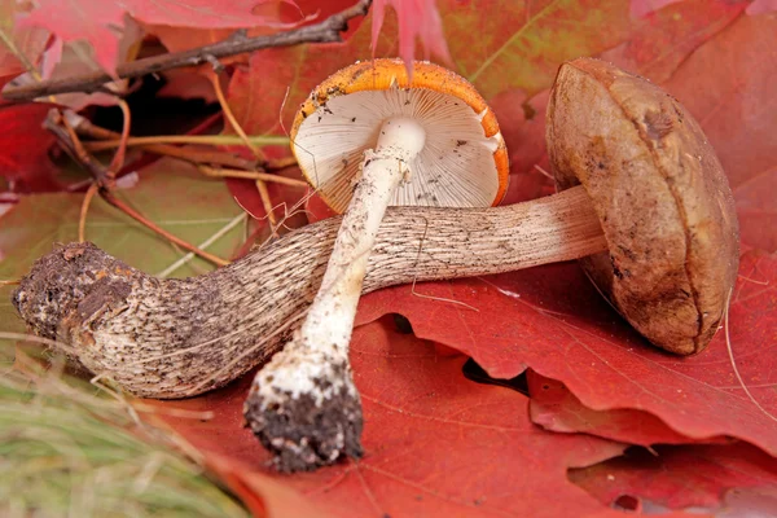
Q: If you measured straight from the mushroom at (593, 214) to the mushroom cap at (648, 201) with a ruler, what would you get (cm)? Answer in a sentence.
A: They're about 2.5cm apart.
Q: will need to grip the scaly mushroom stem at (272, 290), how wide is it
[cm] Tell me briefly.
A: Close to 2.1cm.
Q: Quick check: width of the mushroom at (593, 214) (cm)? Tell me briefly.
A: Something like 5.0cm.
